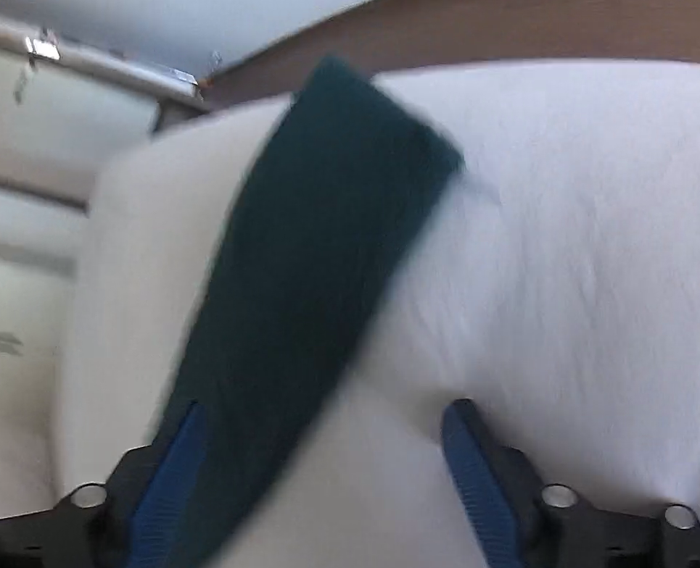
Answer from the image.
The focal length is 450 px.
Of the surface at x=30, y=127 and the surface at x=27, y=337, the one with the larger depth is the surface at x=30, y=127.
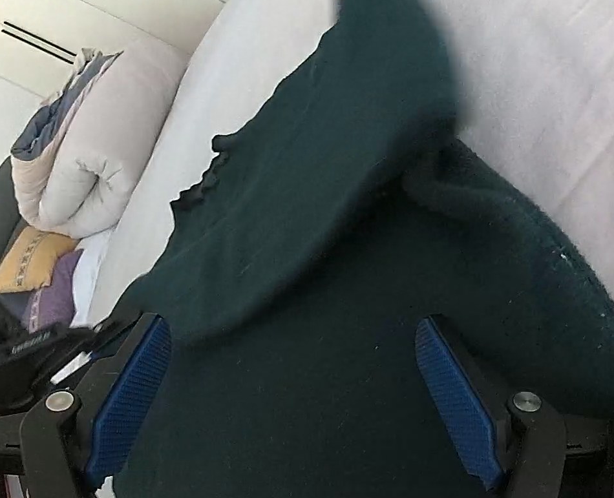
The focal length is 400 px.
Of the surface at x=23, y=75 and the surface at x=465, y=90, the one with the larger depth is the surface at x=23, y=75.
